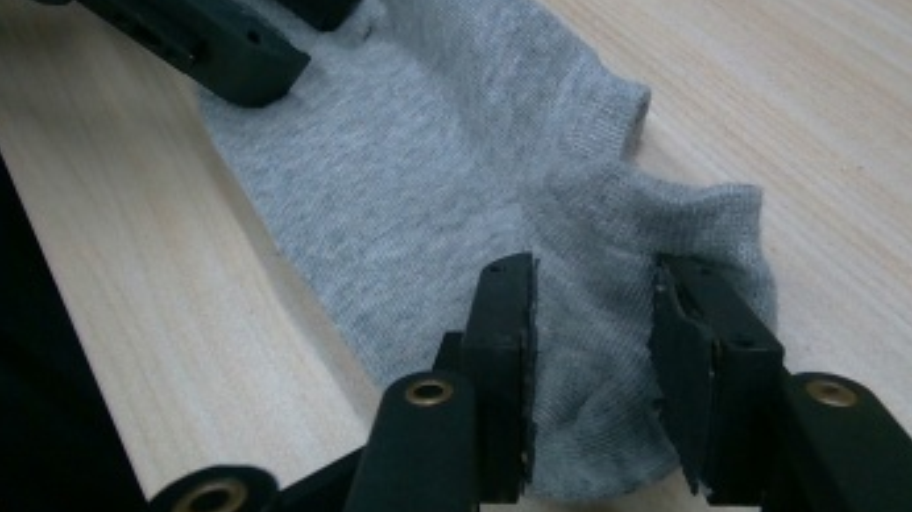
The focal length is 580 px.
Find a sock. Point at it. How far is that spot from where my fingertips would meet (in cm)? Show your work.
Where the fingertips would meet: at (590, 299), depth ~ 11.2 cm
Sock: at (423, 149), depth ~ 12.7 cm
Forward = object depth - fingertip depth = 12.7 - 11.2 = 1.5 cm
Right of the fingertips ~ -3.6 cm
Down from the fingertips ~ -3.2 cm
Distance = sqrt(forward**2 + right**2 + down**2) = sqrt(1.5**2 + (-3.6)**2 + (-3.2)**2) = 5.0 cm
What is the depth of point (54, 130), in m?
0.16
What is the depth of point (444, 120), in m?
0.13
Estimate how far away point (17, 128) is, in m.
0.16
